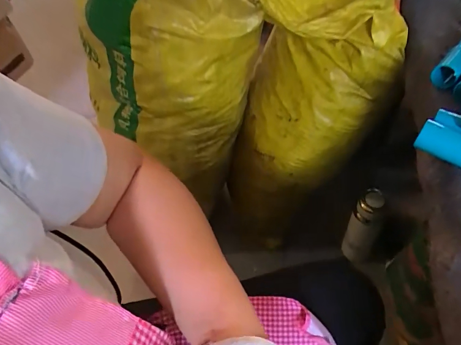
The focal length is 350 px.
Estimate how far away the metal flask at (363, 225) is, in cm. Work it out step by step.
Edge pixels: (377, 188), (353, 262)
True size ≈ 19.0 cm
Size in the image = √((377 - 353)² + (262 - 188)²) = 78 px
Depth = focal length · true size / size in the image = 350 · 19.0 / 78 = 85.3 cm
